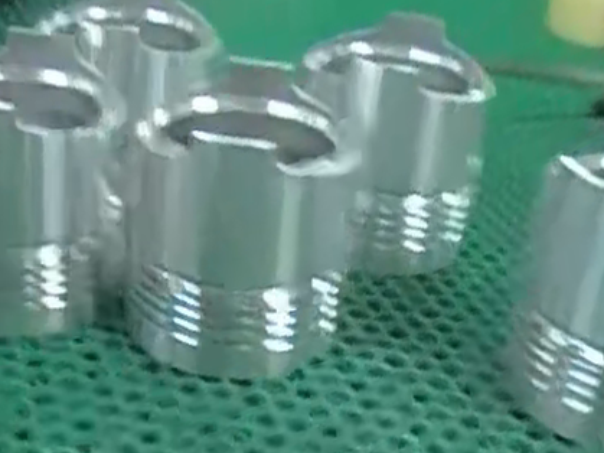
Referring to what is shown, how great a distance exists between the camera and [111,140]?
1.340 feet

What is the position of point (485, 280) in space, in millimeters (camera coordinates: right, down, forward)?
(82, 24, 497)

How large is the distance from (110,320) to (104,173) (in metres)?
0.06

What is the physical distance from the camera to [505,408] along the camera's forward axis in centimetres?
40.7

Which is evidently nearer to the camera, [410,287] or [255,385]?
[255,385]

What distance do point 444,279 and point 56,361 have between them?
0.590 feet

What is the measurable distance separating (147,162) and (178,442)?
0.11 m

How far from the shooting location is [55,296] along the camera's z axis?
0.42 metres

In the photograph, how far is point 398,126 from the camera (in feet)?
1.53

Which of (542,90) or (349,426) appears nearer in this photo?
(349,426)

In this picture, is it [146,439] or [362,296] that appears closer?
[146,439]

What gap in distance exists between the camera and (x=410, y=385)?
0.42 metres

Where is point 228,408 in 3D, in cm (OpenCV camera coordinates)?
(-2.7, 6.6, 39.5)

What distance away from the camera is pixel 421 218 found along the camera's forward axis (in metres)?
0.48

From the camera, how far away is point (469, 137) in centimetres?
48.6

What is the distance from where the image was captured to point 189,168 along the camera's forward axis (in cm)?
39.0

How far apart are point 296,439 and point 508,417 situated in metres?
0.08

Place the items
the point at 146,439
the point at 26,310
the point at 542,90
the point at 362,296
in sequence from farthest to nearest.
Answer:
the point at 542,90 → the point at 362,296 → the point at 26,310 → the point at 146,439

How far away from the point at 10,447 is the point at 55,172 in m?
0.11

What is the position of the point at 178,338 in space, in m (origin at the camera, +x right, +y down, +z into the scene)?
(-0.046, 0.042, 0.408)

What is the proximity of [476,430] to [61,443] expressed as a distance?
147mm

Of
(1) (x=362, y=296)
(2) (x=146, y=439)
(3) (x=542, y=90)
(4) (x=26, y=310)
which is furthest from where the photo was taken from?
(3) (x=542, y=90)

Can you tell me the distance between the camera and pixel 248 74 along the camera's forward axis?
442 mm
